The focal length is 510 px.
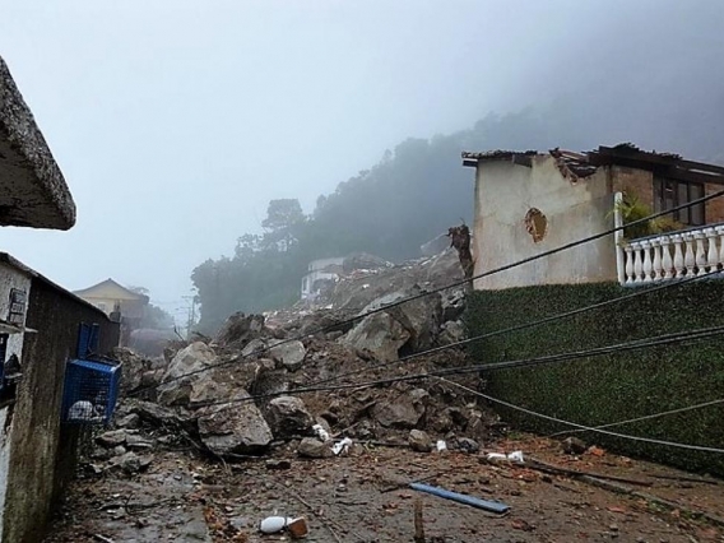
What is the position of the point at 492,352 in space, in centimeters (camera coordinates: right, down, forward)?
(276, 171, 1086)

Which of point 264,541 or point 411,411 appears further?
point 411,411

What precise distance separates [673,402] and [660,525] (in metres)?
2.27

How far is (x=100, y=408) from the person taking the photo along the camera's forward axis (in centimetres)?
479

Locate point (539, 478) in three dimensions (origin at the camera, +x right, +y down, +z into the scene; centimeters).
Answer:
(235, 273, 680)

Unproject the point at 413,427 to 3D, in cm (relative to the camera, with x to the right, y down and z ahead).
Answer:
(92, 279, 917)

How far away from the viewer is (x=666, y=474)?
6.75m

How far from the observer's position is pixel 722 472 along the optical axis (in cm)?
642

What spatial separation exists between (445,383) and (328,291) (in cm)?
1806

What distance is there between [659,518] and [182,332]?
4008 cm

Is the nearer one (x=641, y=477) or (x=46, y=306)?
(x=46, y=306)

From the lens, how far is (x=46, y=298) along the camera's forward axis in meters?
3.84

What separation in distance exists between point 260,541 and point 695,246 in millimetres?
6244

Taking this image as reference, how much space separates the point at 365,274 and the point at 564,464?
19.2 m

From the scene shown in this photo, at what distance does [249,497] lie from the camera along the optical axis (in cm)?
600

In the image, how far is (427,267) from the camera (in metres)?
22.8

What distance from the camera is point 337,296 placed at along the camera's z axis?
24.4 m

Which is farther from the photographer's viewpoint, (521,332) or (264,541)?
(521,332)

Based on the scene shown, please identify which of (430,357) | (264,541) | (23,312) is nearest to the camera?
(23,312)

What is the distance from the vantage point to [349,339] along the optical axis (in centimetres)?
1201

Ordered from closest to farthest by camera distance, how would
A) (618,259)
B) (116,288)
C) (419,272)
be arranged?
(618,259) < (419,272) < (116,288)

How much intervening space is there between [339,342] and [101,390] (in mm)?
7533

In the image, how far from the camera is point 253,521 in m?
5.18
